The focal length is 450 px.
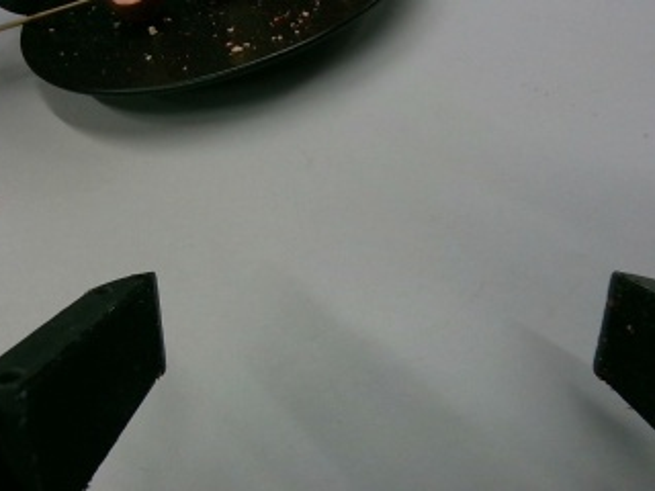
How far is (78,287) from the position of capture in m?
0.150

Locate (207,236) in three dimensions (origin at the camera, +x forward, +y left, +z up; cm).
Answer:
(15.2, 4.1, 0.3)

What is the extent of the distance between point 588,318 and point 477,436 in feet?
0.138

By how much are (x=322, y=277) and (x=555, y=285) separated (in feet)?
0.213

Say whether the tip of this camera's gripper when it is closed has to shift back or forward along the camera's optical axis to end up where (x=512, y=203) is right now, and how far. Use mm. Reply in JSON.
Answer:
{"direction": "forward", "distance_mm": 23}

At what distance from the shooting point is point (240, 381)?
0.394ft

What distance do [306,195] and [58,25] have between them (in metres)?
0.181

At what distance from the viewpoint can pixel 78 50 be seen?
0.215 meters

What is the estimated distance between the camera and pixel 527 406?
0.102 m

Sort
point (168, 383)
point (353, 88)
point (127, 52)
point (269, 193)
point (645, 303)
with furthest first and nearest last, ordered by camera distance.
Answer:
point (127, 52)
point (353, 88)
point (269, 193)
point (168, 383)
point (645, 303)

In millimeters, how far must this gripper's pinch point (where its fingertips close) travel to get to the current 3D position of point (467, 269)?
32

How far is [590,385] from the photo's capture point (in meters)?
0.102

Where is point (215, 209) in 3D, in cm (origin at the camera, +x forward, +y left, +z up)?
(15.9, 3.9, 1.3)

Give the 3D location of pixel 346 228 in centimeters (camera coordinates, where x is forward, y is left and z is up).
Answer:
(14.3, -0.6, 0.6)

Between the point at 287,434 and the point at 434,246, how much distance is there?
0.218ft

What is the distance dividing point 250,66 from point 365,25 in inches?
2.86

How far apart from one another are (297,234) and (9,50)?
0.246 meters

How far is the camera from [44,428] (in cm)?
5.6

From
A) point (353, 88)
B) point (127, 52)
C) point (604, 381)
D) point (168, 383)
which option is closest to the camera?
point (604, 381)

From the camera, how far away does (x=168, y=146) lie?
0.185 m

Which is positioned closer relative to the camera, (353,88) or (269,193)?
(269,193)

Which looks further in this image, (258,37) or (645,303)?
(258,37)

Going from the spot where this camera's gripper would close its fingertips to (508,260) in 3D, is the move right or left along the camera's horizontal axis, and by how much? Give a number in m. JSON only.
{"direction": "right", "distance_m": 0.040}

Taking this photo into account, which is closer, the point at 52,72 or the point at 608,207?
the point at 608,207

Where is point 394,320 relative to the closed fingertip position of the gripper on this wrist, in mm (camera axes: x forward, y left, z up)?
(9, -7, -14)

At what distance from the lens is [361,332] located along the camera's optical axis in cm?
12.1

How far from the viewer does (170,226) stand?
15.9 centimetres
